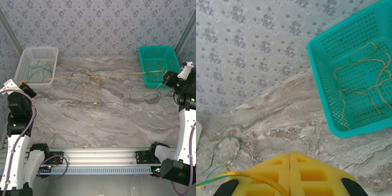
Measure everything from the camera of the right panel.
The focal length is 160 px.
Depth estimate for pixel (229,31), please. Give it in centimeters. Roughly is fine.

49 centimeters

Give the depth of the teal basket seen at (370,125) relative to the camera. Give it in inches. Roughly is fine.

12 inches

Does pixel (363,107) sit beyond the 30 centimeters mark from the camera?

Yes

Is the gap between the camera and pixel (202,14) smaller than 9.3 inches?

No

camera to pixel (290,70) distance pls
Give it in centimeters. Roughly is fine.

64 centimeters

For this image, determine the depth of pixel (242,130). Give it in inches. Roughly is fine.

25 inches

